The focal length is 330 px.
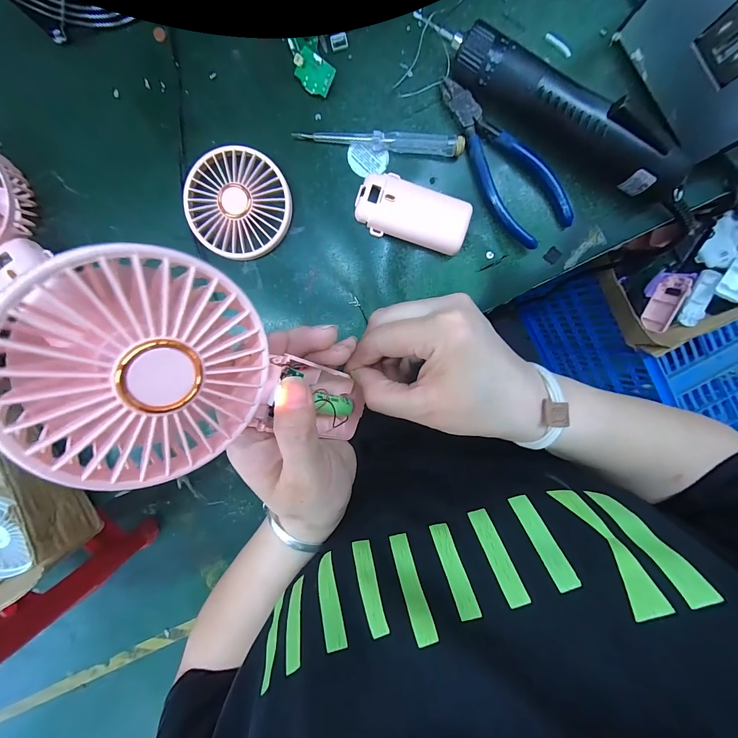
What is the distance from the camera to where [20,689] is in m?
1.138

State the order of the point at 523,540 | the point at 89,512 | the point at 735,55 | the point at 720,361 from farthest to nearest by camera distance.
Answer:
the point at 720,361 > the point at 89,512 > the point at 735,55 > the point at 523,540

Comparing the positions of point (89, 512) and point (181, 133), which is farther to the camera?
point (89, 512)

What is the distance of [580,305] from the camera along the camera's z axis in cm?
74.5

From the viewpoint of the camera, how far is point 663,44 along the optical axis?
240 millimetres

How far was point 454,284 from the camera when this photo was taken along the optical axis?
0.971 feet

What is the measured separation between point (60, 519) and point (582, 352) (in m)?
0.985

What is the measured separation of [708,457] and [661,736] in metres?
0.188

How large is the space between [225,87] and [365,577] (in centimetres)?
38.3

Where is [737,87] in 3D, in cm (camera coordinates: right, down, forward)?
(24.9, -19.0, 22.1)

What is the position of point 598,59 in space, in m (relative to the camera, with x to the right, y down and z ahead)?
(0.190, -0.256, 0.271)

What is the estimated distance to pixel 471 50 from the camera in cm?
24.5

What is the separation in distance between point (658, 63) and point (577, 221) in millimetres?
116

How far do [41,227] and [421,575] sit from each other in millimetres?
410

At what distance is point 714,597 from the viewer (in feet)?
0.458

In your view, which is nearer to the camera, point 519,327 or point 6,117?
point 6,117

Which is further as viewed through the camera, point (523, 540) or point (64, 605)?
point (64, 605)

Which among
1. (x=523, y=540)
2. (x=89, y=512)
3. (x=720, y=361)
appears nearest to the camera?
(x=523, y=540)

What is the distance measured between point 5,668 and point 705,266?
2199 millimetres

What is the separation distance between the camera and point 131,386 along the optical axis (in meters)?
0.112

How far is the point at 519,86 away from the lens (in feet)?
0.808

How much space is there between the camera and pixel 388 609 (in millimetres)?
177

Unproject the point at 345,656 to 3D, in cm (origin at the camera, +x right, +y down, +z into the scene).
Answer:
(-1.2, 14.7, 16.8)
